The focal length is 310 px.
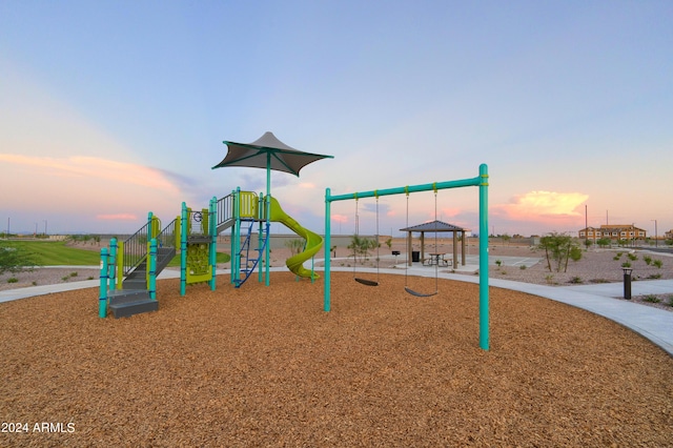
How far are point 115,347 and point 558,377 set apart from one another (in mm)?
7206

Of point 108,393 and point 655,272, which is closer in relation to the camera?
point 108,393

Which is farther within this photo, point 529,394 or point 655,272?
point 655,272

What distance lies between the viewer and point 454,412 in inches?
135

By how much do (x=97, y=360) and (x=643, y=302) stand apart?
13162 mm

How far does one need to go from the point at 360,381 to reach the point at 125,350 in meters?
4.17

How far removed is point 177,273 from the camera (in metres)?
14.8

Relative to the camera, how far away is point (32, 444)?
2949 millimetres

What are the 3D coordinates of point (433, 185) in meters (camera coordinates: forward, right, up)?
(6.30, 1.99, 0.79)

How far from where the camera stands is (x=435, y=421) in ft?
10.7

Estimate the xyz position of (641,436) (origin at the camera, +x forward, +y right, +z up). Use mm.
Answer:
(3066, 3046, -2123)

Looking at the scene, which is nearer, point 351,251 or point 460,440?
point 460,440

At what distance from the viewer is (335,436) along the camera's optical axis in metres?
3.01

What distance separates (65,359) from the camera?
16.3 feet

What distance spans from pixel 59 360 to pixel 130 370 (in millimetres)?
1434

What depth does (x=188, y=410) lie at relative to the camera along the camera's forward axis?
3.49 meters

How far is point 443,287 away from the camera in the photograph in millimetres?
11109

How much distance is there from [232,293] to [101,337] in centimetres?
422

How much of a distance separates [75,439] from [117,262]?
23.0ft

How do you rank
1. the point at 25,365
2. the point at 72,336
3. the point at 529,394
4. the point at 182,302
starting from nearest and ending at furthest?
1. the point at 529,394
2. the point at 25,365
3. the point at 72,336
4. the point at 182,302

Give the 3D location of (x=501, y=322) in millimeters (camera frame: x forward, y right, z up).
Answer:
(6941, 3715, -2219)

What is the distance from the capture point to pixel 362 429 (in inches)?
123

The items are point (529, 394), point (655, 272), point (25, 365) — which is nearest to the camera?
point (529, 394)
